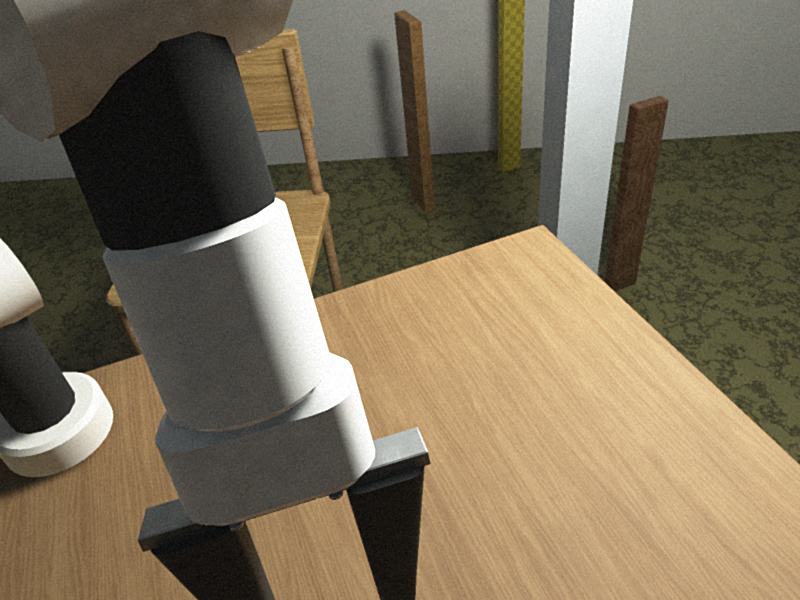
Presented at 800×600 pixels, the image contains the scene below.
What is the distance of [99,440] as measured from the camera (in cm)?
53.2

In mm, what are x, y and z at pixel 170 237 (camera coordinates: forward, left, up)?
(170, 60, 16)

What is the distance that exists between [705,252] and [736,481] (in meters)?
1.735

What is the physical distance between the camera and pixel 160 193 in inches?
6.51

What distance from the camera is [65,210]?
102.35 inches

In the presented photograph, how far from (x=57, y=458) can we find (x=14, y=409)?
0.051 m

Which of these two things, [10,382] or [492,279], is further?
[492,279]

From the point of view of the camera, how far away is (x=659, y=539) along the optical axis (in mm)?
431

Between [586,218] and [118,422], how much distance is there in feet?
3.674

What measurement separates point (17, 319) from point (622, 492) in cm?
44.7

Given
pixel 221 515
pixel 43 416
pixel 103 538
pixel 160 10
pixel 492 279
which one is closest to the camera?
pixel 160 10

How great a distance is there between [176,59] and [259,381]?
88mm

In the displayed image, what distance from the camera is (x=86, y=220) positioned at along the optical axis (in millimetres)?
2524

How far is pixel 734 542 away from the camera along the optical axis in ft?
1.394

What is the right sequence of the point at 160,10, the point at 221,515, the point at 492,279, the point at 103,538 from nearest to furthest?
the point at 160,10, the point at 221,515, the point at 103,538, the point at 492,279

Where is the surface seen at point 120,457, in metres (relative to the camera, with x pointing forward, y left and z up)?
(0.527, 0.227, -0.128)

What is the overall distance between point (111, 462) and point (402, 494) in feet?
1.255

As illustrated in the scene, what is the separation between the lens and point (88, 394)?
53.5 centimetres

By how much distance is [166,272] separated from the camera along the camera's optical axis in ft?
0.563

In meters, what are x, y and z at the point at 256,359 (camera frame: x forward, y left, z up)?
(0.185, 0.041, -0.017)

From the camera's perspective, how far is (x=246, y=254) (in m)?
0.177

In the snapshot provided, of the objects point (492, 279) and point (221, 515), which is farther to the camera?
point (492, 279)

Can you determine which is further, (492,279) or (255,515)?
(492,279)
